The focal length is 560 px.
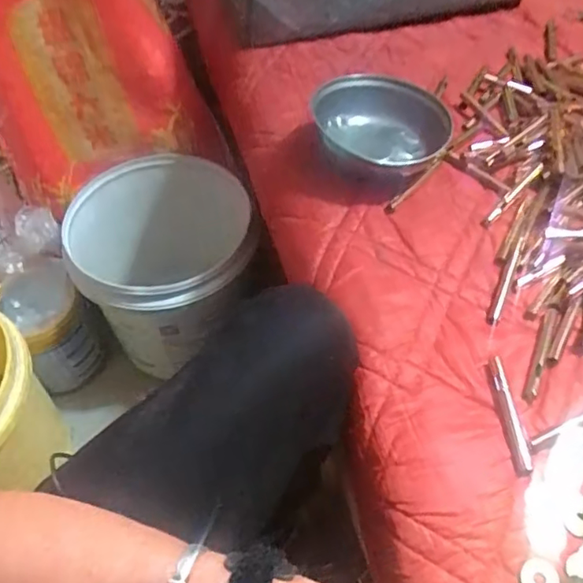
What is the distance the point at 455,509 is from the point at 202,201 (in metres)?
0.677

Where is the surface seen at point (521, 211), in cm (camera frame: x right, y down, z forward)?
(22.2, -7.7, 54.4)

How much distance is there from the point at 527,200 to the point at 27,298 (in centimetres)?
78.3

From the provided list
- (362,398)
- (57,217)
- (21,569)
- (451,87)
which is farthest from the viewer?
(57,217)

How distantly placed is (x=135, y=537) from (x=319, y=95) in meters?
0.457

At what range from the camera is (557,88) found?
65.5cm

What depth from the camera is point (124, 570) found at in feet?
0.930

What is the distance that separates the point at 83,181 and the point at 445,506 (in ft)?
2.427

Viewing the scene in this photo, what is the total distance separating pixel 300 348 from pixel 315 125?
0.328 m

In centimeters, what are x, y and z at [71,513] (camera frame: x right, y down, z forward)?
(-12.0, 12.1, 30.7)

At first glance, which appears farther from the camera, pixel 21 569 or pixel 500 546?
pixel 500 546

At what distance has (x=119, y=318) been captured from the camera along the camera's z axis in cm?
82.5

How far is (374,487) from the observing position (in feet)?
1.322

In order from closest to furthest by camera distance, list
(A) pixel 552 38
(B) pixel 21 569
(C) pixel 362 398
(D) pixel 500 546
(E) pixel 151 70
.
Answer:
(B) pixel 21 569 < (D) pixel 500 546 < (C) pixel 362 398 < (A) pixel 552 38 < (E) pixel 151 70

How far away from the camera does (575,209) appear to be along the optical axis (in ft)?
1.737

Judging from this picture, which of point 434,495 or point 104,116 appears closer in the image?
point 434,495

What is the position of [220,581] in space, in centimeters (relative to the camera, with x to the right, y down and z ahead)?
(-3.5, 14.4, 27.8)

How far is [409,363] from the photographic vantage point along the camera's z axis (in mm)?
447

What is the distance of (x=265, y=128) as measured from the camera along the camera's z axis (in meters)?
0.660

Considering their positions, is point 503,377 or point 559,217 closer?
point 503,377

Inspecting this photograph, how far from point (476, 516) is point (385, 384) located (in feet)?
0.365

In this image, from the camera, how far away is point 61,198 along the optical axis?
902mm

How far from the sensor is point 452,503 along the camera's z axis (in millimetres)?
381
